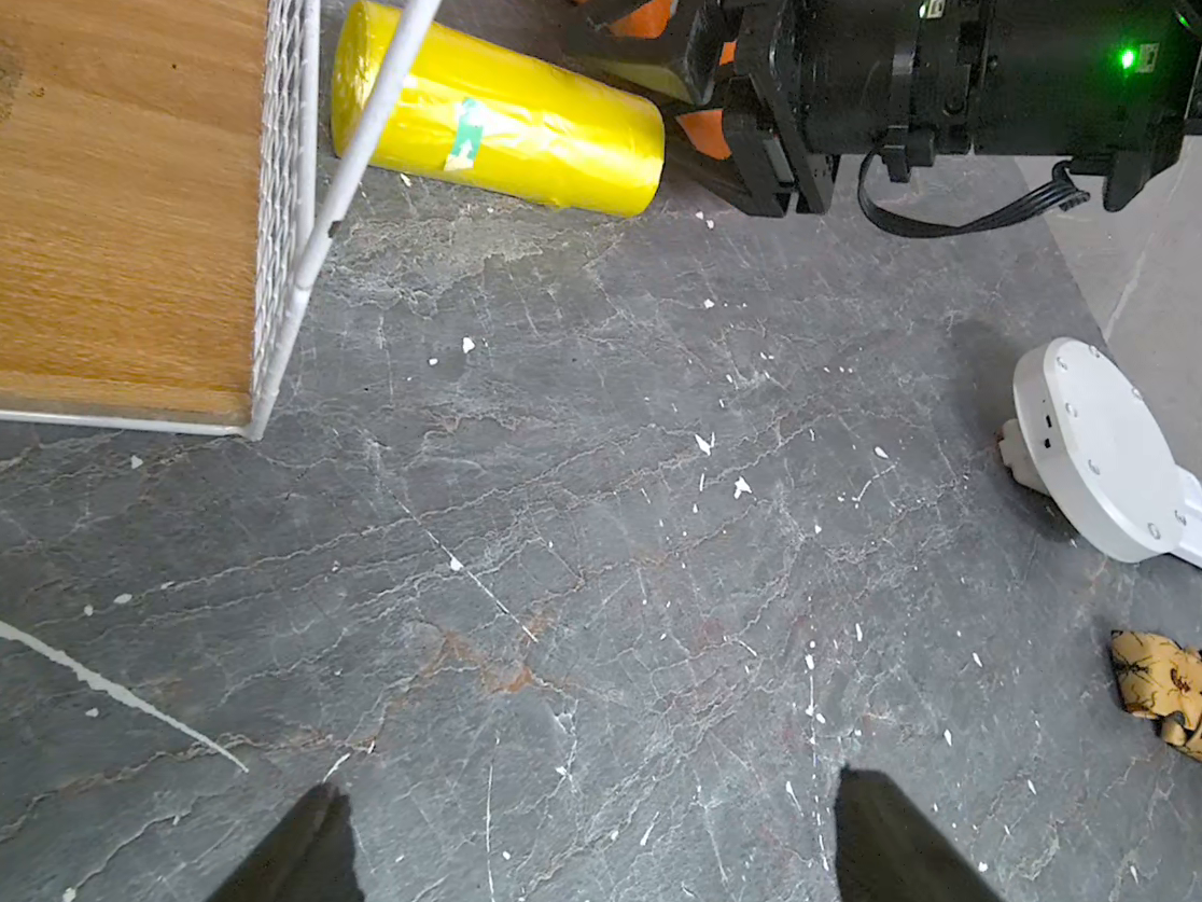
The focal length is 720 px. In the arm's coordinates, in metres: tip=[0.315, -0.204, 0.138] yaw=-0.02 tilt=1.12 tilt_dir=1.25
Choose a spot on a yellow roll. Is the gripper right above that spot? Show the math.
Yellow roll: at (504, 125)
Spot straight below the gripper: (347, 865)
Gap right in the picture ≈ 0.005 m
Gap up in the picture ≈ 0.222 m
Picture right, in the arm's axes = (cos(yaw), sin(yaw)) = (cos(-0.02), sin(-0.02)) = (1.000, -0.020)
Picture up, in the arm's axes = (-sin(yaw), cos(yaw)) = (0.020, 1.000)
Move = gap right × picture right + gap up × picture up = 0.005 × (1.000, -0.020) + 0.222 × (0.020, 1.000) = (0.009, 0.222) m
Goal = tip + move = (0.315, -0.204) + (0.009, 0.222) = (0.324, 0.018) m
Distance to move = √(0.009² + 0.222²) = 0.222 m
Lined up (within 0.02 m)? 0.222 ≥ 0.02, so no
